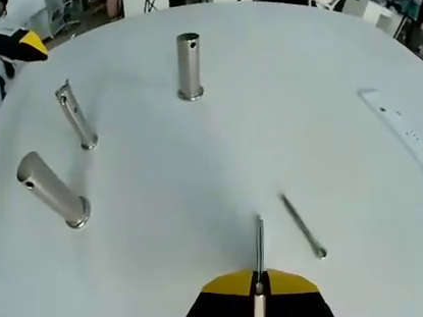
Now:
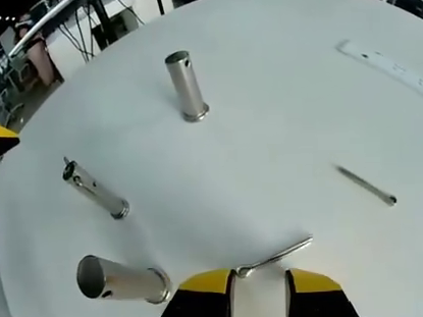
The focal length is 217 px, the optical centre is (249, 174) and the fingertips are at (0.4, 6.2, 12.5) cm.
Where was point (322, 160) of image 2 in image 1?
[272, 183]
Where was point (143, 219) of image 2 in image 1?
[101, 158]
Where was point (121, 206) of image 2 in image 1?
[91, 140]
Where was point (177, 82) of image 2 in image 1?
[182, 58]
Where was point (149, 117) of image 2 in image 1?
[153, 80]
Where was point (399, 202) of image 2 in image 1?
[327, 258]
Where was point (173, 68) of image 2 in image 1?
[182, 45]
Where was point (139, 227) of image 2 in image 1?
[93, 162]
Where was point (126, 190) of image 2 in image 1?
[104, 129]
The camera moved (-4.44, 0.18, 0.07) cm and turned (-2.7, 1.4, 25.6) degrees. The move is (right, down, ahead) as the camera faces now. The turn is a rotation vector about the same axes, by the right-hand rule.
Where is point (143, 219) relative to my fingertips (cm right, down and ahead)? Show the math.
Same point in image 1: (101, 158)
Lens distortion: too large to triangulate
Estimated depth ≈ 14.6 cm
Right of the camera ≈ -8.0 cm
Down from the camera ≈ 3.4 cm
Offset = (right, down, depth) − fingertips = (-8.0, 3.4, 14.6) − (0.4, 6.2, 12.5) = (-8.4, -2.8, 2.1) cm
Between the fingers? no
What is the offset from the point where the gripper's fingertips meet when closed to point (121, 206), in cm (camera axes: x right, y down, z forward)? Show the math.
Same point in image 1: (91, 140)
Lens distortion: too large to triangulate
Estimated depth ≈ 14.4 cm
Right of the camera ≈ -9.8 cm
Down from the camera ≈ 2.4 cm
Offset = (right, down, depth) − fingertips = (-9.8, 2.4, 14.4) − (0.4, 6.2, 12.5) = (-10.2, -3.8, 1.9) cm
Between the fingers? no
